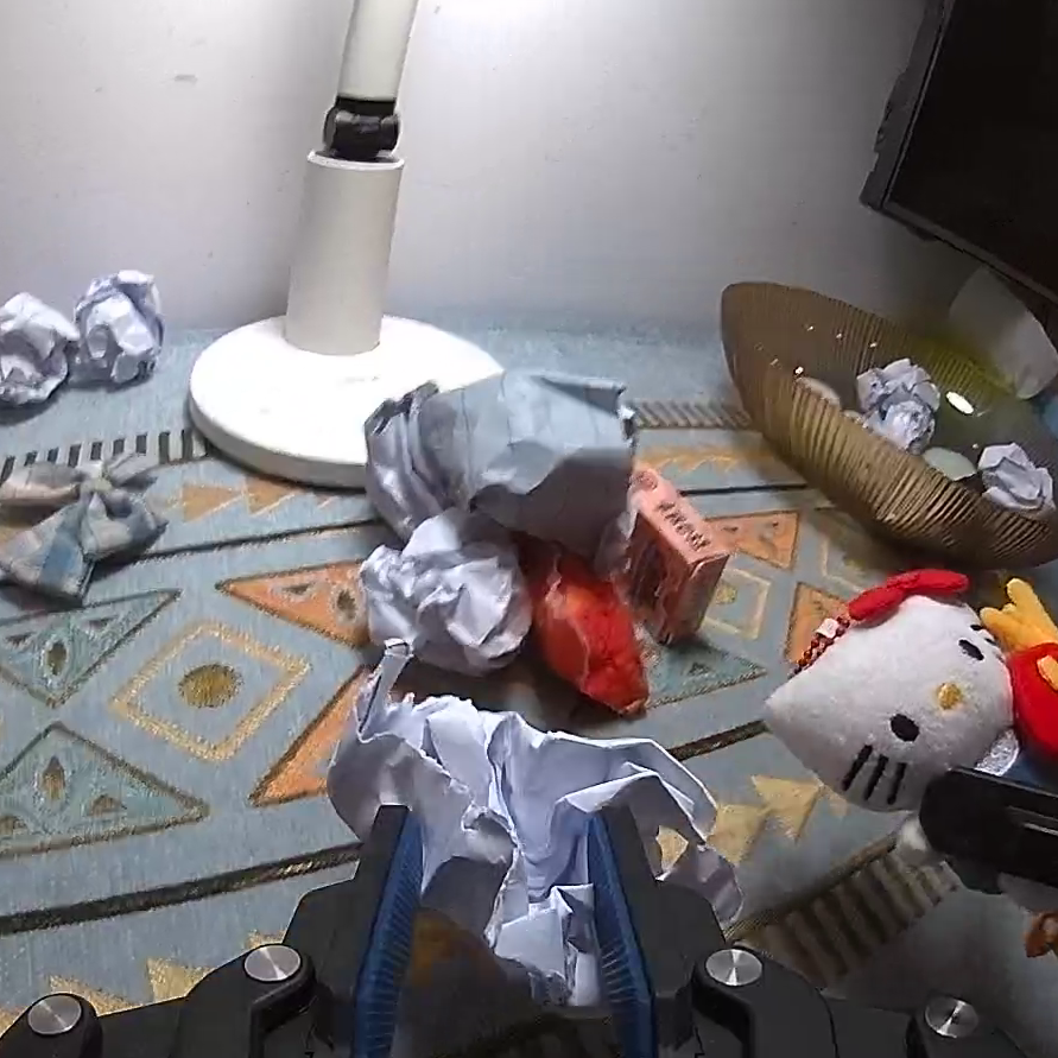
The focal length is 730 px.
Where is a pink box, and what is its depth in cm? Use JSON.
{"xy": [675, 549], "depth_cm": 24.0}
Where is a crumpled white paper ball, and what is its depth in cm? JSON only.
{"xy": [520, 798], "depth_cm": 13.2}
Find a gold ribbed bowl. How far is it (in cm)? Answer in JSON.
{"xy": [841, 442], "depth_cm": 29.8}
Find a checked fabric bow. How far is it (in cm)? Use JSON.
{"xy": [81, 525], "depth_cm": 22.2}
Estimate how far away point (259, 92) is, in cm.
28.1
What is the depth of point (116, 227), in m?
0.300
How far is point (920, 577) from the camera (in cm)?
15.4
